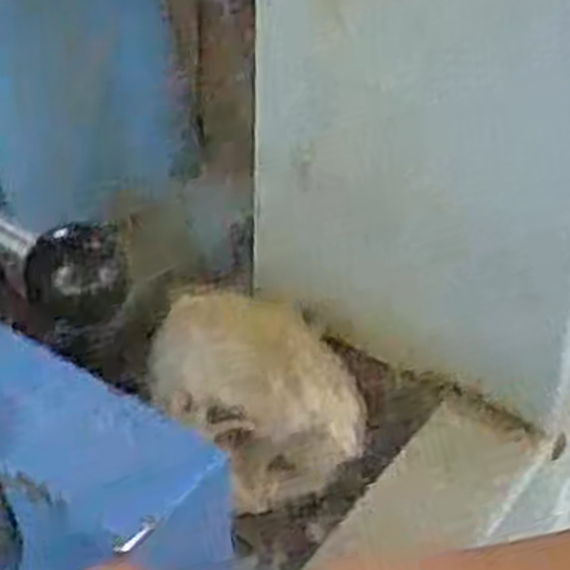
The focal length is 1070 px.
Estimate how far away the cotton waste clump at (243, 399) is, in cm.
45.1
